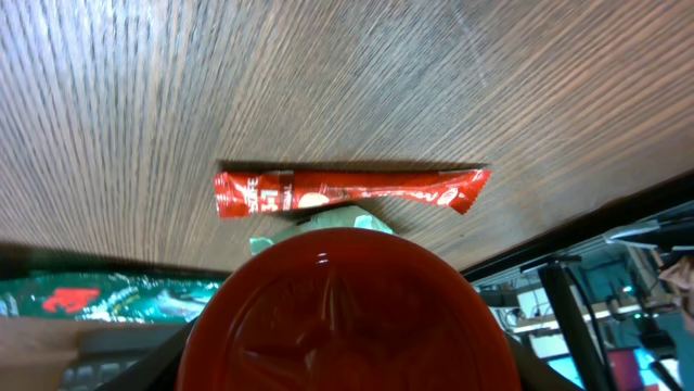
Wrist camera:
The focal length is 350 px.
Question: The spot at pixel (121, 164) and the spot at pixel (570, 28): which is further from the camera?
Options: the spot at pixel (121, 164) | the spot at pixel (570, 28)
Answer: the spot at pixel (121, 164)

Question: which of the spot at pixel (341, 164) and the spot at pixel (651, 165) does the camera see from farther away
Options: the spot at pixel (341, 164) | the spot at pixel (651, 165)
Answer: the spot at pixel (651, 165)

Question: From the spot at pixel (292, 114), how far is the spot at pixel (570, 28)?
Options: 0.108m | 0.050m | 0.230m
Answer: 0.108m

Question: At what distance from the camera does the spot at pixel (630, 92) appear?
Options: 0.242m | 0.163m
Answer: 0.163m

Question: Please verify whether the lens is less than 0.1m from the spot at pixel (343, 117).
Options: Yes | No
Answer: No

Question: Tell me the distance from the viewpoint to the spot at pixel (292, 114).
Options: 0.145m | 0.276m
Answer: 0.145m

